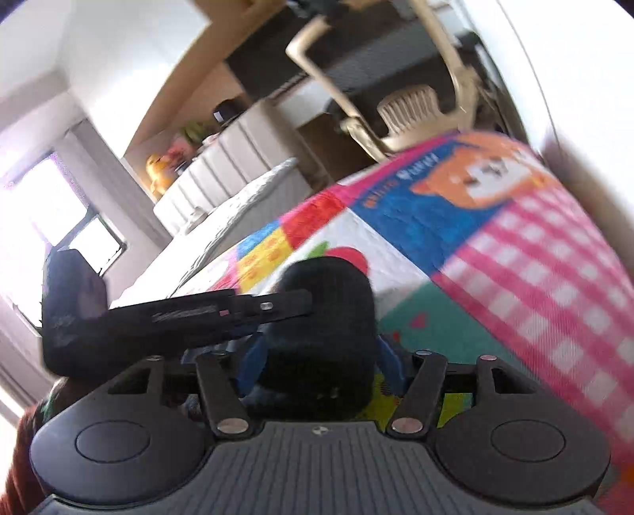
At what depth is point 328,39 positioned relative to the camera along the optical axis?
0.697m

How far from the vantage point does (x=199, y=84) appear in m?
1.736

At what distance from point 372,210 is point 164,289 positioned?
84.5 centimetres

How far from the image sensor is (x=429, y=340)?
0.608 feet

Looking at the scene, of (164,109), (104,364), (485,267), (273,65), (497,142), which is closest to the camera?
(104,364)

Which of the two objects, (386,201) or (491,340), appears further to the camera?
(386,201)

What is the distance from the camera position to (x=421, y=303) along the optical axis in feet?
0.702

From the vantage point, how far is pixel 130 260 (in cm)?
257.9

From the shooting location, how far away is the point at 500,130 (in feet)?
2.624

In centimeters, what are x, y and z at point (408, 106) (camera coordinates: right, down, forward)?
(27.1, -51.1, 80.0)

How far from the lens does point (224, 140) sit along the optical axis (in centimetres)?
142.5

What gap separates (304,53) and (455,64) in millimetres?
469

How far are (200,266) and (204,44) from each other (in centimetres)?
131.3

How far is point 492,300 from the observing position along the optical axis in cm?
16.9

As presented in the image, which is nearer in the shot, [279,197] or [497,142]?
[497,142]

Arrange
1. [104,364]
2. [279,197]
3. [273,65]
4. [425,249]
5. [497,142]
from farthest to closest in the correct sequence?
[273,65] → [279,197] → [497,142] → [425,249] → [104,364]

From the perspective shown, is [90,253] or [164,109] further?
[90,253]

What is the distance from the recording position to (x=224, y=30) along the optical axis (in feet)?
3.834

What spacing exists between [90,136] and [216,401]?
3.494 meters

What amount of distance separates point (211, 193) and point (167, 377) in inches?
72.17

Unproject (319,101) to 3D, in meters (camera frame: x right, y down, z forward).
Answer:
(-0.009, -0.759, 1.181)

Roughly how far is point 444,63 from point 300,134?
0.838 m

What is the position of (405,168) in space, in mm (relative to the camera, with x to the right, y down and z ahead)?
(114, -136, 373)
